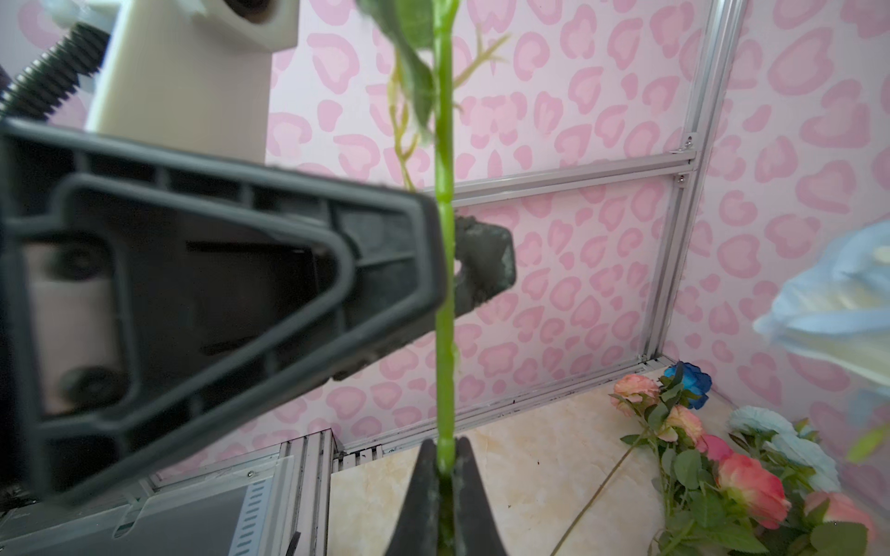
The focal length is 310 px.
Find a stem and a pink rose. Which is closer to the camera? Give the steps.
Stem: at (635, 445), depth ≈ 50.5 cm
Pink rose: at (746, 481), depth ≈ 38.2 cm
Compare the depths: 38.2 < 50.5
Answer: pink rose
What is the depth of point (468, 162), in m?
0.491
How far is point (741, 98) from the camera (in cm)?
50.0
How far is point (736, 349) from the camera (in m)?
0.566
